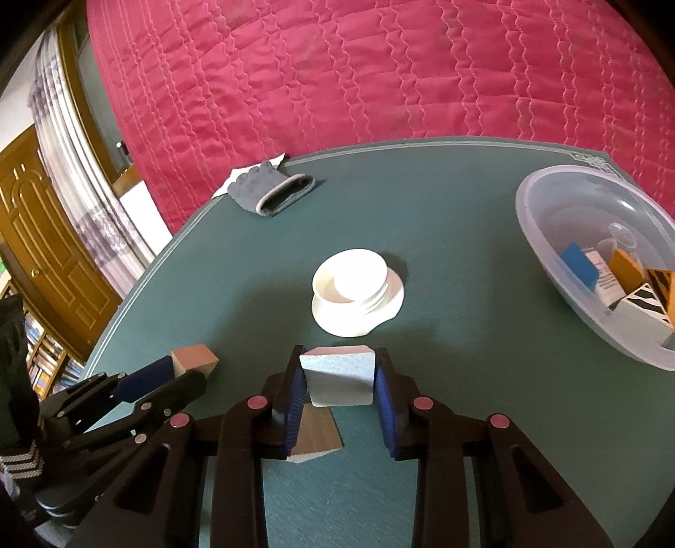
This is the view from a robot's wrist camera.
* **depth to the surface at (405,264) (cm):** 19
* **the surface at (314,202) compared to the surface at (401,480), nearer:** surface at (401,480)
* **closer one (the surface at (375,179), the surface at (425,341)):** surface at (425,341)
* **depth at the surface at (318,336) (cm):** 17
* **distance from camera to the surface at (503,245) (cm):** 17
